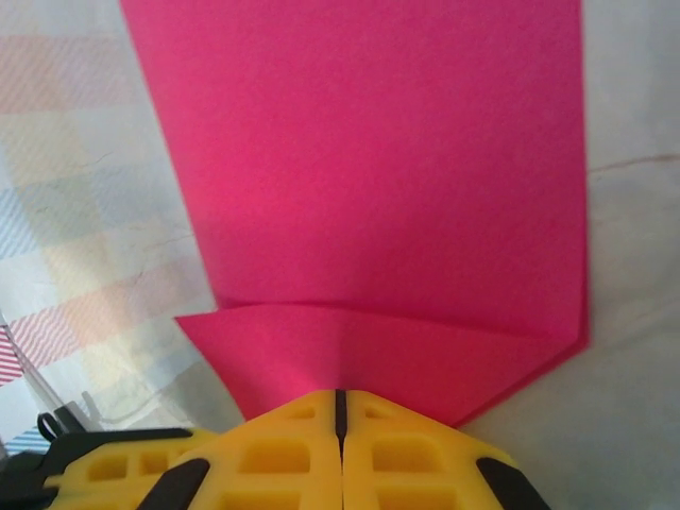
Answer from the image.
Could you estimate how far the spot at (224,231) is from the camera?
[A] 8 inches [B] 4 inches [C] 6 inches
B

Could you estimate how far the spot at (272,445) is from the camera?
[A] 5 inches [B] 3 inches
B

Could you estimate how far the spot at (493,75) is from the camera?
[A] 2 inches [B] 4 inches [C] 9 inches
A

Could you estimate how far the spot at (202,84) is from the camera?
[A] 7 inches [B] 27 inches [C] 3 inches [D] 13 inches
C

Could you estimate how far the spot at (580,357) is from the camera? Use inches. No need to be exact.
2 inches

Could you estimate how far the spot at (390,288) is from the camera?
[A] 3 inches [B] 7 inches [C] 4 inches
A

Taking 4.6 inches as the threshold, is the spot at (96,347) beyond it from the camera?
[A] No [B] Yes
B

